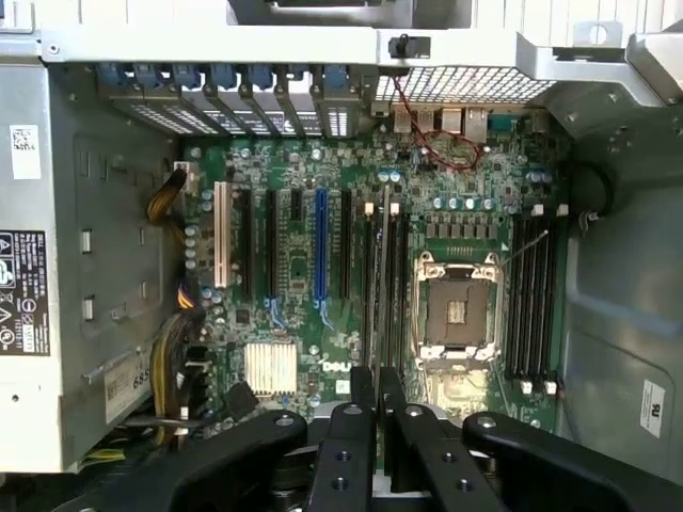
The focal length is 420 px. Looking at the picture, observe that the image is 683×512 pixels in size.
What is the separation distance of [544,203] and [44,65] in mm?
350

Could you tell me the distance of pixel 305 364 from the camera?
36.4cm

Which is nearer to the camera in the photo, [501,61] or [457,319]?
[501,61]

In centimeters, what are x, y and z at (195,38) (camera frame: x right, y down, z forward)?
(-6.8, -10.4, 19.4)

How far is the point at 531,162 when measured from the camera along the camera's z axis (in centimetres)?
34.8

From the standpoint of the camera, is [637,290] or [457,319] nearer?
[637,290]

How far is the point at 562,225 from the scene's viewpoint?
349 millimetres

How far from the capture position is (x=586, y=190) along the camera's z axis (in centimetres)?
32.7

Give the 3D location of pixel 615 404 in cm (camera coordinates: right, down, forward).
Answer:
(19.0, 10.0, 28.8)

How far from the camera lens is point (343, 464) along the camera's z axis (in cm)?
8.3

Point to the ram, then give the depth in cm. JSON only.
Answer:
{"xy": [382, 277], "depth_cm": 35.3}

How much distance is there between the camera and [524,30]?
35.8cm

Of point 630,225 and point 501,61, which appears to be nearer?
point 501,61

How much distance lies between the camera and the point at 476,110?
12.36 inches

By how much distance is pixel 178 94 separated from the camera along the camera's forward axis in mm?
238

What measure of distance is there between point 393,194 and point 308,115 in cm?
10.5

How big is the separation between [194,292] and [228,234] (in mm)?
56

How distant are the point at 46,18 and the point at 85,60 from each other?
0.236m
